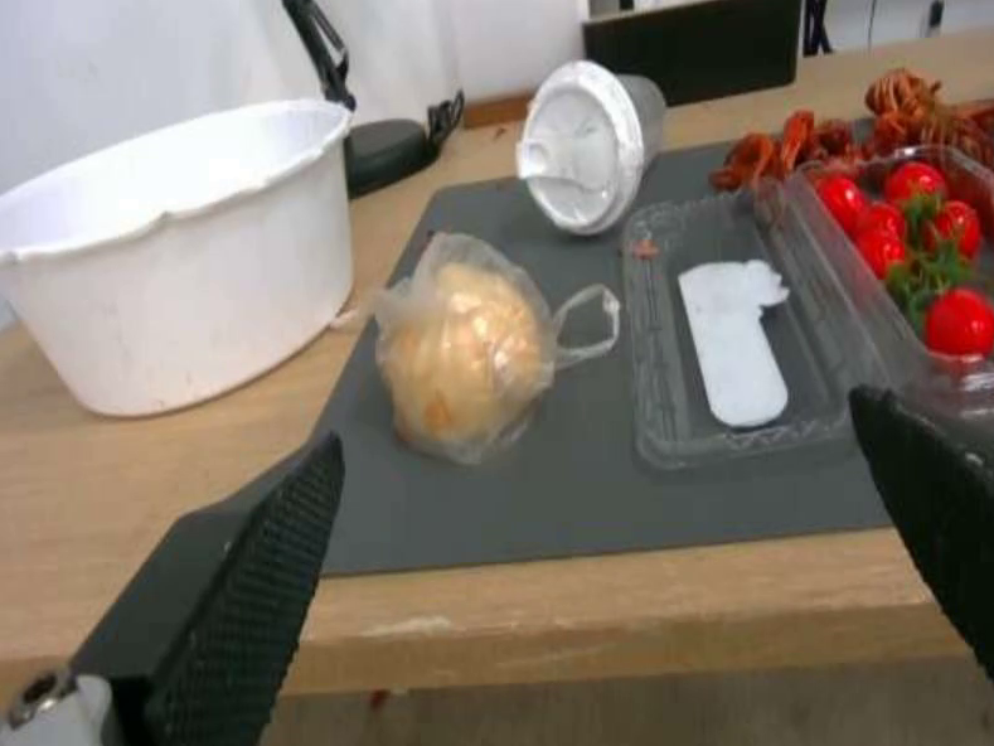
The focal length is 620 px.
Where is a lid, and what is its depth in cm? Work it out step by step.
Pixel: (581, 154)
Opposite edges: (524, 128), (643, 167)
Span in the image = sqrt((643 - 524)**2 + (167 - 128)**2) = 125 px
Physical span ~ 8.7 cm
Depth = focal length * physical span / span in the image = 620 * 8.7 / 125 = 43.2 cm
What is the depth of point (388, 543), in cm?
26.2
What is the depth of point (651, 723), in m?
1.059
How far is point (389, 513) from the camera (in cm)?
27.5
